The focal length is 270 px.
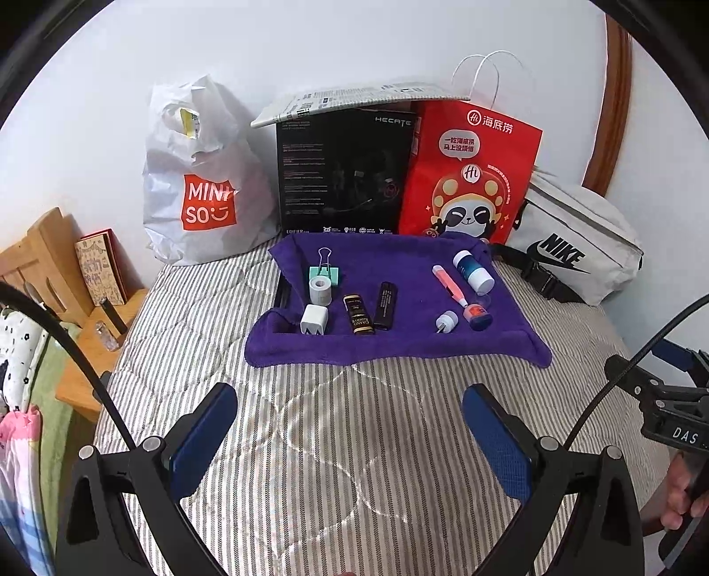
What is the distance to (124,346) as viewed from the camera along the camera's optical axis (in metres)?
0.292

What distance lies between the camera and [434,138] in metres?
0.339

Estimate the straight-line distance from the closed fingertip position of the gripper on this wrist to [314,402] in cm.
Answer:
16.0

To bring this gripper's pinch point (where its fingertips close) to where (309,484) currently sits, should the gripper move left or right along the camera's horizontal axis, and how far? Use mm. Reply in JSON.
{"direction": "left", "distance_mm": 37}

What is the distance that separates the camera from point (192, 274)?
39.7cm

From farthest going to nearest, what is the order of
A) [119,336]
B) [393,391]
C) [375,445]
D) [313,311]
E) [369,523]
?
[119,336] → [313,311] → [393,391] → [375,445] → [369,523]

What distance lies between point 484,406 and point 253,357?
0.258 meters

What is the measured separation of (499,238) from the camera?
1.563ft

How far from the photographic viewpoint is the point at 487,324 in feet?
1.125

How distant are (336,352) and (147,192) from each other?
0.376 m

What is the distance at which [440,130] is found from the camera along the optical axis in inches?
12.92

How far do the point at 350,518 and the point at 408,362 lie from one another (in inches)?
7.33

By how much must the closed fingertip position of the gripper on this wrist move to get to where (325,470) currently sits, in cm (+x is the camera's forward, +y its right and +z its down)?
(9.1, -2.3, 11.8)

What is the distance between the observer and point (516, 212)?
434 mm

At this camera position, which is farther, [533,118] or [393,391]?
[533,118]

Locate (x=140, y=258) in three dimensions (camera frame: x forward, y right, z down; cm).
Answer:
(55.8, -56.0, -13.0)

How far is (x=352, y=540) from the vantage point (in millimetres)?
174

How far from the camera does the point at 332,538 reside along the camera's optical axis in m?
0.175

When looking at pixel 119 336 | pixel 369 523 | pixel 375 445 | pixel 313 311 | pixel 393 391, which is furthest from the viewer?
pixel 119 336

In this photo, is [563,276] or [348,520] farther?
[563,276]

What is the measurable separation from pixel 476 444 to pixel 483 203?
1.267 ft

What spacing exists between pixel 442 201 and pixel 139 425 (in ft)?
1.785

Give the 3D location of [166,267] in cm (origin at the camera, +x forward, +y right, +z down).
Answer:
(40.8, -33.3, -7.3)

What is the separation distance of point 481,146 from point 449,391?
1.229ft

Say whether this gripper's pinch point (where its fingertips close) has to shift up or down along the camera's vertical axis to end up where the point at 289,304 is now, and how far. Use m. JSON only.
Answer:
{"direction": "up", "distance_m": 0.039}

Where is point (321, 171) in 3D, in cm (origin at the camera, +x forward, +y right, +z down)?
(38.6, -4.5, -21.2)

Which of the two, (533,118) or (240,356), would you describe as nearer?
(240,356)
